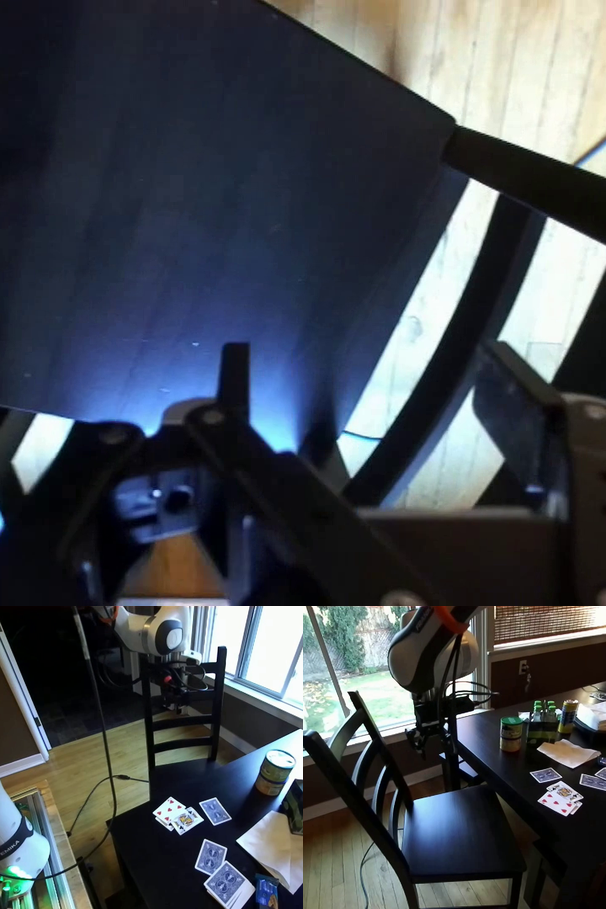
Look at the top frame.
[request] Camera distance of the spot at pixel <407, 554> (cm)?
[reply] Around 9.0 cm.
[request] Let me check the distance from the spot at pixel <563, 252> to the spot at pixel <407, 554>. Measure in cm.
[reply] Just about 117.4 cm.
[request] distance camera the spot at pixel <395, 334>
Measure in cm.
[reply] Estimated at 119.6 cm.
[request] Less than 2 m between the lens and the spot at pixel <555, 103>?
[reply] yes
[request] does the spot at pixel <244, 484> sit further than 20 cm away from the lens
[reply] no
